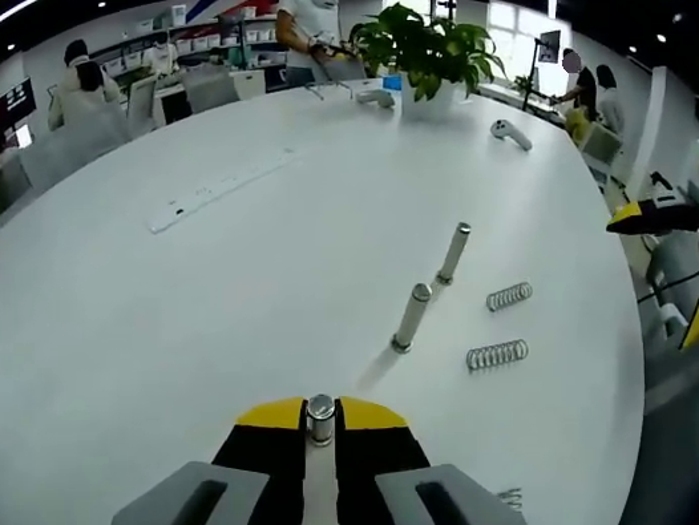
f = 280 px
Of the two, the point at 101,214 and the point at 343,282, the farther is the point at 101,214.
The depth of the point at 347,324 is 20.5 cm.
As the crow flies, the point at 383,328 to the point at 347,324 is 2.7 cm.
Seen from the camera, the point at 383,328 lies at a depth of 20.4 cm.
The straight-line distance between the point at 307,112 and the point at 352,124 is 16.9 cm.
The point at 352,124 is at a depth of 59.1 cm.
